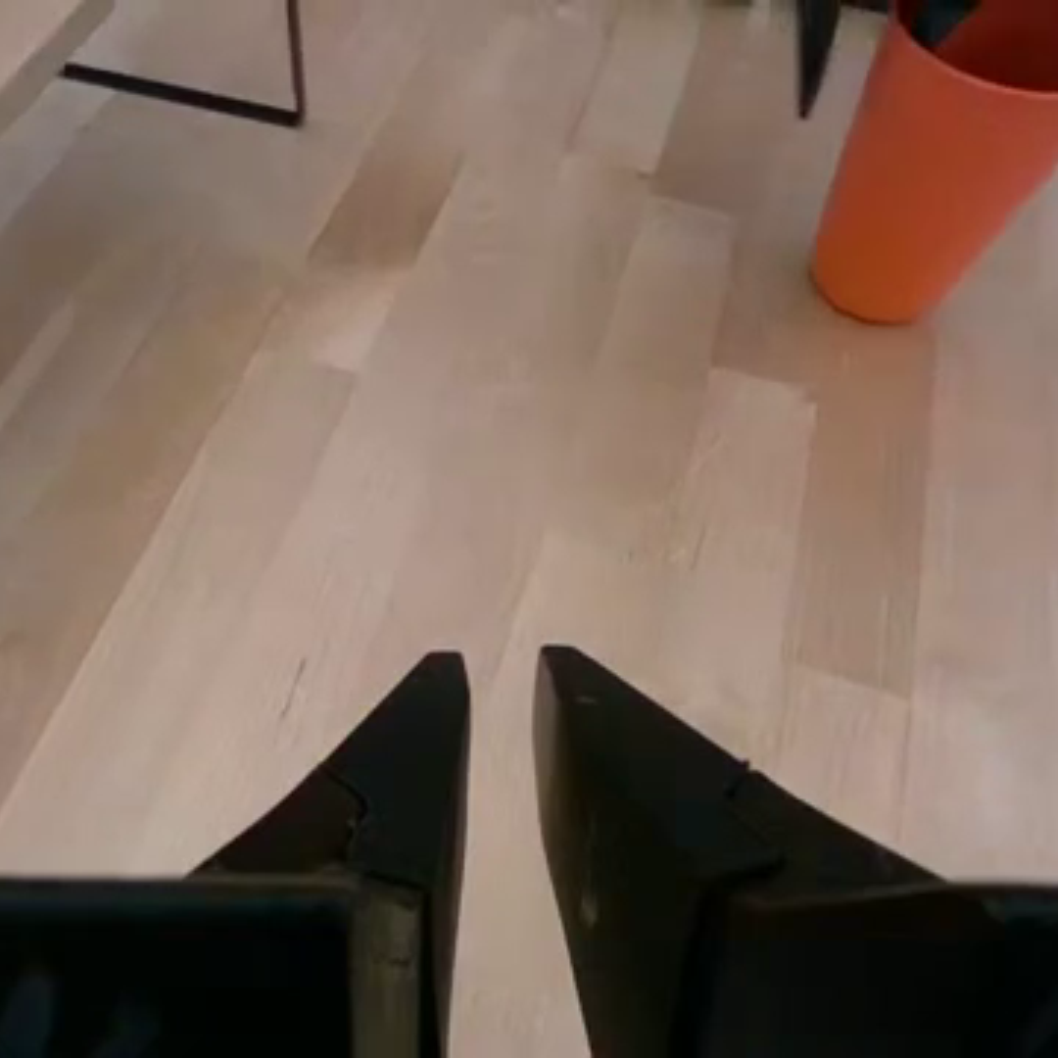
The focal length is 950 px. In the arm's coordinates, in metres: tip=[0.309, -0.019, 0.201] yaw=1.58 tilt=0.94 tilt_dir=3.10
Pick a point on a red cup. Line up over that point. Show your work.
Red cup: at (968, 148)
Spot straight below the gripper: (399, 994)
Error right in the picture ≈ 0.196 m
Error up in the picture ≈ 0.256 m
Picture right, in the arm's axes = (cos(yaw), sin(yaw)) = (cos(1.58), sin(1.58)) = (-0.009, 1.000)
Picture up, in the arm's axes = (-sin(yaw), cos(yaw)) = (-1.000, -0.009)
Move = error right * picture right + error up * picture up = 0.196 * (-0.009, 1.000) + 0.256 * (-1.000, -0.009) = (-0.258, 0.194) m
Goal = tip + move = (0.309, -0.019) + (-0.258, 0.194) = (0.051, 0.175) m
Distance to move = sqrt((-0.258)^2 + 0.194^2) = 0.323 m
Already lined up (within 0.02 m)? 0.323 >= 0.02, so no
